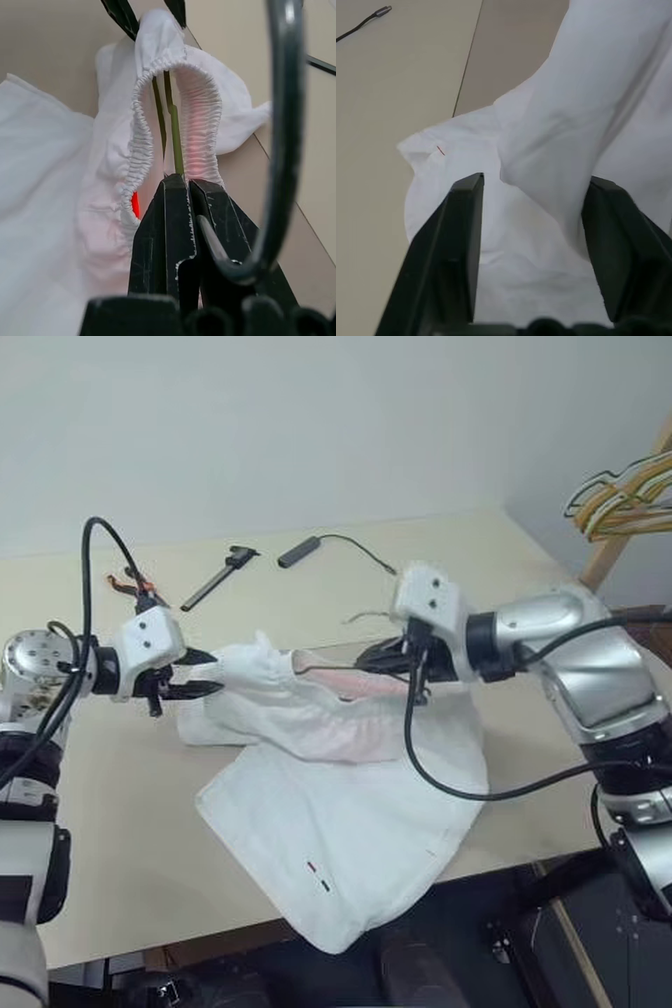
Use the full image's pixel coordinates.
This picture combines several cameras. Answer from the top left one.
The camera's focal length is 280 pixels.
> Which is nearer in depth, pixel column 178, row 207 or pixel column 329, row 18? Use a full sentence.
From the camera's viewpoint, the closer of pixel column 178, row 207 and pixel column 329, row 18 is pixel column 178, row 207.
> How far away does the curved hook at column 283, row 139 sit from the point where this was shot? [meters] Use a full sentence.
In camera coordinates, the curved hook at column 283, row 139 has a depth of 0.052 m.
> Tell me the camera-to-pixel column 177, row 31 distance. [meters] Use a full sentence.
Seen from the camera, pixel column 177, row 31 lies at a depth of 0.138 m.
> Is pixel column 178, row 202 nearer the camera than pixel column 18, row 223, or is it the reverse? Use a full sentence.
In this photo, of pixel column 178, row 202 and pixel column 18, row 223, the one closer to the camera is pixel column 178, row 202.
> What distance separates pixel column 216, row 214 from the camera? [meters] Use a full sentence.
From the lens, pixel column 216, row 214 is about 0.069 m away.
